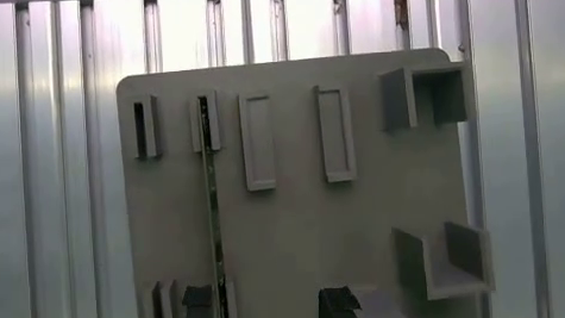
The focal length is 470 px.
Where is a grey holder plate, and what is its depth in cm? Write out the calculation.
Pixel: (343, 172)
Edge pixels: (134, 249), (465, 216)
Span in the image = sqrt((465 - 134)^2 + (249 - 216)^2) = 333 px
Actual span ≈ 20.5 cm
Distance from the camera = focal length * actual span / span in the image = 470 * 20.5 / 333 = 28.9 cm
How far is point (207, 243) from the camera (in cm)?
28.5
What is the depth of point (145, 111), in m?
0.265
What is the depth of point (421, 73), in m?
0.256
